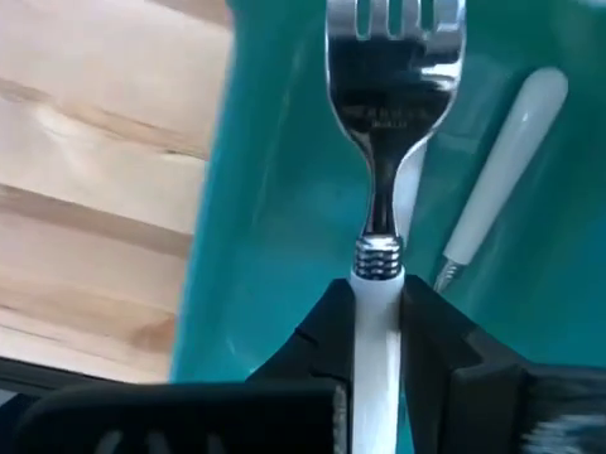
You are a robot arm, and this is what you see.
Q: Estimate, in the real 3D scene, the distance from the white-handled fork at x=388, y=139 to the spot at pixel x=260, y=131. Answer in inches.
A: ~3.3 in
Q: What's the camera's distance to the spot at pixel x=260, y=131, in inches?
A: ~6.5 in
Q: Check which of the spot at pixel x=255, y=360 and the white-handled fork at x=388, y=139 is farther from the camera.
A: The spot at pixel x=255, y=360
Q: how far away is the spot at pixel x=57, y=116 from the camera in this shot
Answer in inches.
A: ~6.9 in
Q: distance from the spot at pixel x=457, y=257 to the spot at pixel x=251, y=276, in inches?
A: ~3.8 in
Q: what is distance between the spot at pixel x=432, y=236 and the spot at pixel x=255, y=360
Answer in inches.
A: ~4.4 in
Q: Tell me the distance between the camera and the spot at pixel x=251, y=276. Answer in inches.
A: ~7.8 in
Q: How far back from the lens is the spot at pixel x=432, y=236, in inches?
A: ~7.2 in
